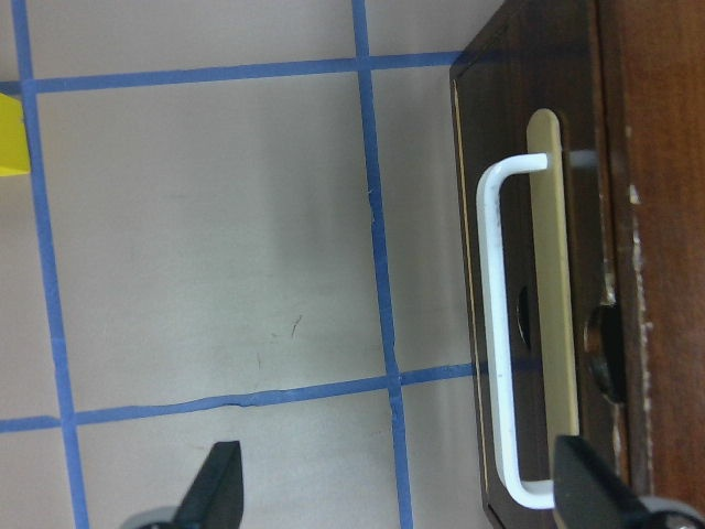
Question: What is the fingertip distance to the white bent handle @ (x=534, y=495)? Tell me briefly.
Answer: 12 centimetres.

